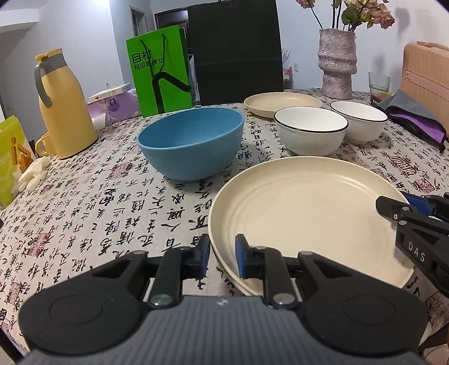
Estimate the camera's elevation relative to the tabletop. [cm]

About 17.2 centimetres

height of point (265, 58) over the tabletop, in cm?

About 13.3 centimetres

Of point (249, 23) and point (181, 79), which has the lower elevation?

Point (181, 79)

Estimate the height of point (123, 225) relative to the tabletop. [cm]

About 0.0 centimetres

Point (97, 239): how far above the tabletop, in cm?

About 0.0 centimetres

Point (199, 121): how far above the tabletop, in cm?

About 5.3 centimetres

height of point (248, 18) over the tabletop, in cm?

About 26.6 centimetres

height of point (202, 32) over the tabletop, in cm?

About 23.7 centimetres

